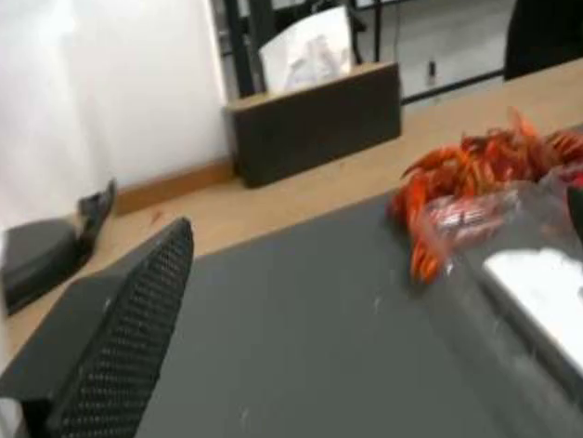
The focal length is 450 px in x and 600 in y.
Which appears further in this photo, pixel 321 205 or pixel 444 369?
pixel 321 205

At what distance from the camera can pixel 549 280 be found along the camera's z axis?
268mm

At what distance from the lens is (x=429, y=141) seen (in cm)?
58.1

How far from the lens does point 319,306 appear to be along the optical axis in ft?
1.103

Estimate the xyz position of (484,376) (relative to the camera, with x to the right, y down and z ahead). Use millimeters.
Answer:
(106, 65, 244)

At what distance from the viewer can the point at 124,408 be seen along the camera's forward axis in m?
0.092

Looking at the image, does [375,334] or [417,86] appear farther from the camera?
[417,86]

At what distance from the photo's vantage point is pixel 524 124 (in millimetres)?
449

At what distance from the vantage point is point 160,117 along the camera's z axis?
599 millimetres

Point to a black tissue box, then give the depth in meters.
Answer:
[317,118], 0.575 meters

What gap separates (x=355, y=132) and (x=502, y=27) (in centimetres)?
271.7

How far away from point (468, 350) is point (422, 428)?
5.3cm

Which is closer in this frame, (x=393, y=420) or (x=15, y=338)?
(x=393, y=420)

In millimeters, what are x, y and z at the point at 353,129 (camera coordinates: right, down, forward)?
(83, -89, 594)

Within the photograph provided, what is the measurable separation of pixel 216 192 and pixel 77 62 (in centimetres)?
21.1

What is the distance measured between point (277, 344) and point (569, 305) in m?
0.183

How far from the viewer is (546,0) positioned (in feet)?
5.319

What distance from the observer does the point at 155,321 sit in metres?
0.104
